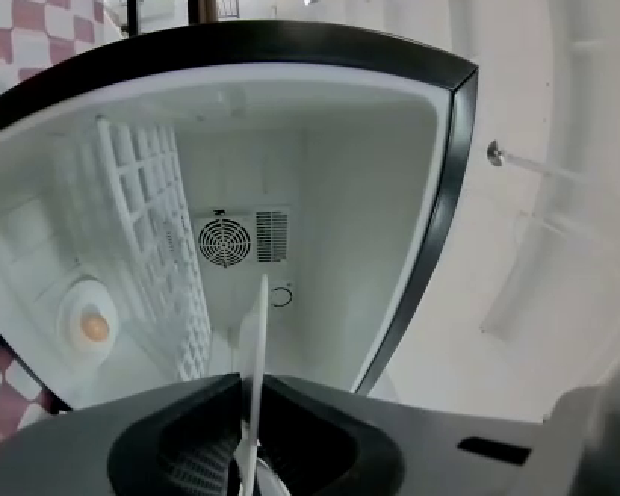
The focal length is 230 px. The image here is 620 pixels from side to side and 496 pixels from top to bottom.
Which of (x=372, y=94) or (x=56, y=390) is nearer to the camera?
(x=372, y=94)

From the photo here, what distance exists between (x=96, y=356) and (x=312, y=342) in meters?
0.368

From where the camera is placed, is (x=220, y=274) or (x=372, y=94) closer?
(x=372, y=94)

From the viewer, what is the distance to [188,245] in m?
0.269

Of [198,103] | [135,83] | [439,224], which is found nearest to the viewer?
[135,83]

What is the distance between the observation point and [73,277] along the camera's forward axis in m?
0.226

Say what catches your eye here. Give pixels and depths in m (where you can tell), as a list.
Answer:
- round lamp (89, 322): 0.232 m
- plate (257, 344)

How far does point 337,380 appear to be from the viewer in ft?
0.846

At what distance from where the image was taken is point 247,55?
3.16 inches

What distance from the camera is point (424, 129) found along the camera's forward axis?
0.410 ft

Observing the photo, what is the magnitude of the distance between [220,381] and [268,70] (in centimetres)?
14.0

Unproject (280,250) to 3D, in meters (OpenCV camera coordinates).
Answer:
(-0.046, 0.003, 0.362)

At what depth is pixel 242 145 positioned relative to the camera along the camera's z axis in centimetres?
27.6

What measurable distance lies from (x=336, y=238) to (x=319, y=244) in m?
0.056

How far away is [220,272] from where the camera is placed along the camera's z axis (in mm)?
353

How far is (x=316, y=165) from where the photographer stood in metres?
0.294

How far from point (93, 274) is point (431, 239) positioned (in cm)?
45.9

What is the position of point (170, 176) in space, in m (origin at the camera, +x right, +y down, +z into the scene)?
(-0.145, -0.081, 0.210)
